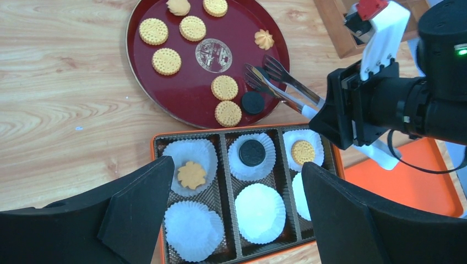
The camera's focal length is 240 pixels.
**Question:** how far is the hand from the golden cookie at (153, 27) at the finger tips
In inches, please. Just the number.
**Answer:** 14.1

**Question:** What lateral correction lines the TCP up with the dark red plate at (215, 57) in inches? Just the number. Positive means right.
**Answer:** -1.9

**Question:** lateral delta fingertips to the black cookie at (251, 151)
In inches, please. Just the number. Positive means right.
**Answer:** 0.9

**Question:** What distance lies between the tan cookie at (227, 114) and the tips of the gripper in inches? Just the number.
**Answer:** 10.8

